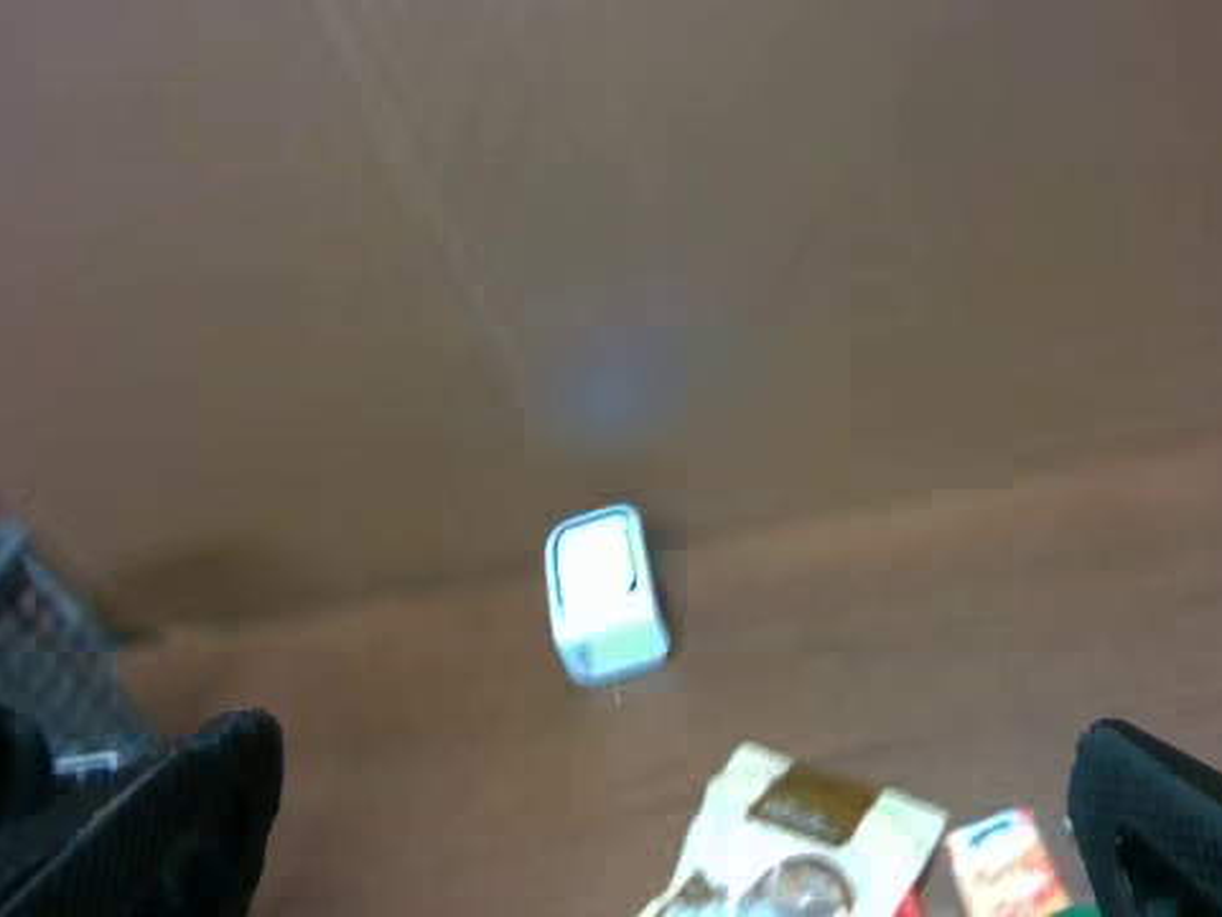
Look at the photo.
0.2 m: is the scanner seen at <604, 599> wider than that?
No
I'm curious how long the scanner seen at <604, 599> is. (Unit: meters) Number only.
0.15
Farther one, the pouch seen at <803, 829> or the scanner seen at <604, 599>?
scanner
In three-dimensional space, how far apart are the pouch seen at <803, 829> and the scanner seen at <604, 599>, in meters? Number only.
0.25
